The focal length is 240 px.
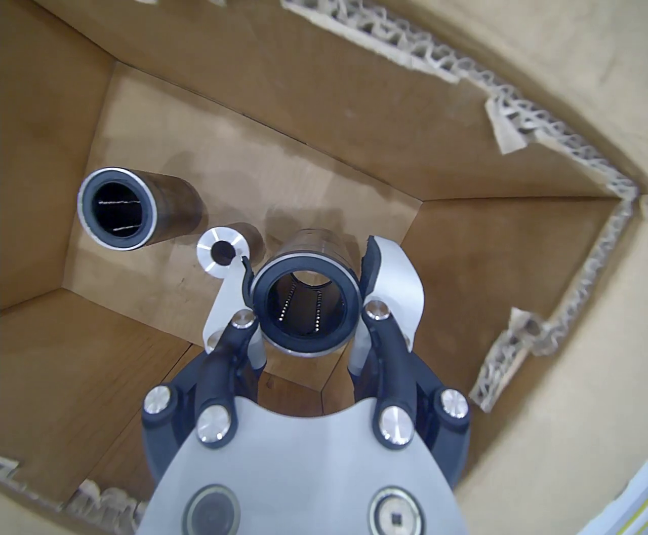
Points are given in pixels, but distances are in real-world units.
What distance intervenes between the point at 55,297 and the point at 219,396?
0.262 metres

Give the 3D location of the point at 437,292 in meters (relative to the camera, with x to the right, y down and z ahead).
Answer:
(0.076, 0.021, 0.147)

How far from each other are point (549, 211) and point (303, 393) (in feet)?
0.795

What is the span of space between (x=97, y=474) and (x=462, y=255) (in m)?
0.236

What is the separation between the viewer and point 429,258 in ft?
0.555

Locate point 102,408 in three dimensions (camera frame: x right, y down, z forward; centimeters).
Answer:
(-14.0, 10.0, 14.9)

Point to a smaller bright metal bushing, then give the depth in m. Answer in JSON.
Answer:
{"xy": [223, 251], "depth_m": 0.177}

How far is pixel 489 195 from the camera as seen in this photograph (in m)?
0.126

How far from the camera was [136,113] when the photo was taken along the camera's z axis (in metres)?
0.193

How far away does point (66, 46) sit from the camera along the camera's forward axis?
5.55 inches

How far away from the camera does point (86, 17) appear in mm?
113

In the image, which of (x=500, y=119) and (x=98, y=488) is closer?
(x=500, y=119)

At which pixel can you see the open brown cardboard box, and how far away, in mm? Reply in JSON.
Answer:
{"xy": [455, 151], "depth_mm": 97}

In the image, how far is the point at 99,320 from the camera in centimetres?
21.4

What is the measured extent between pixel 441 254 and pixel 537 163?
8.6cm

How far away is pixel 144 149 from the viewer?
20.0 centimetres

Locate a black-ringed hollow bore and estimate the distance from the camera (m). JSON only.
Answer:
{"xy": [306, 309], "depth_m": 0.126}

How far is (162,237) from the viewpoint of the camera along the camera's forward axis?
166 mm

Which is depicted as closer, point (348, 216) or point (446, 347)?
point (446, 347)

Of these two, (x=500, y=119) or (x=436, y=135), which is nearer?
(x=500, y=119)
